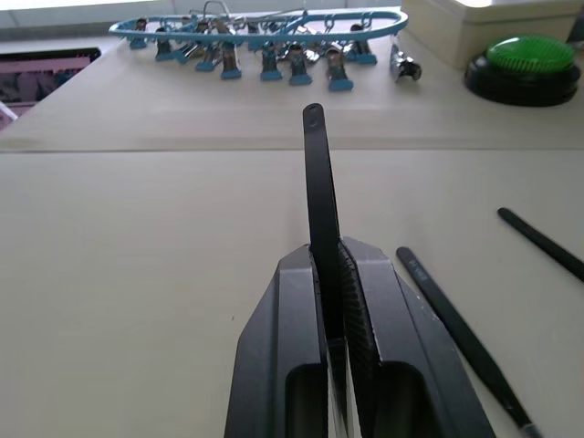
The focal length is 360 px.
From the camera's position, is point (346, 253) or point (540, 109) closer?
point (346, 253)

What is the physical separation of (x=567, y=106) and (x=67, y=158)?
0.365m

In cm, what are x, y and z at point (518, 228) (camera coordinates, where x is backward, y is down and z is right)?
(-17.6, 0.5, 11.2)

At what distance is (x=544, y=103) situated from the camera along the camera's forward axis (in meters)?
0.270

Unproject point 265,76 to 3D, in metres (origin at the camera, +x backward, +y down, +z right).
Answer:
(-0.335, -0.132, -0.024)

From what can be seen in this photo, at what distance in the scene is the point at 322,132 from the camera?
0.372 ft

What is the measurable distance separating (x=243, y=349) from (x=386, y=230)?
13.0 cm

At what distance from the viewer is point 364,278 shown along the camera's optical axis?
0.073m

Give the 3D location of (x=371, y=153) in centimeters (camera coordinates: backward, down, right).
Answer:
(-23.2, -4.1, 5.2)

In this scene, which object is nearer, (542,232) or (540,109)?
(542,232)

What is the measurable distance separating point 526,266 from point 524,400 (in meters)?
0.063

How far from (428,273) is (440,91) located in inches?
7.88

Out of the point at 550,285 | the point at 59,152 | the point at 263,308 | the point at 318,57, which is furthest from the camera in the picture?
the point at 318,57

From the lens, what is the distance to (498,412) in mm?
116

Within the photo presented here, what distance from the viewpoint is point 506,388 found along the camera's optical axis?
12.1cm

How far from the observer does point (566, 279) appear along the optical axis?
15.4 centimetres

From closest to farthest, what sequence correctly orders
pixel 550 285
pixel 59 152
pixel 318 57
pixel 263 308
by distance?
1. pixel 263 308
2. pixel 550 285
3. pixel 59 152
4. pixel 318 57

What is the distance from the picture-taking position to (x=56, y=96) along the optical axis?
328mm

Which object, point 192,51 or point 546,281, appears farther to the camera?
point 192,51

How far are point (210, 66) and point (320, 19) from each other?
123 millimetres

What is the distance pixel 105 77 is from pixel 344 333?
1.241 feet

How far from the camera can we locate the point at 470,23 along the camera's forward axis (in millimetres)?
315

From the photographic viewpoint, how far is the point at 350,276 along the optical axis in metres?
0.078
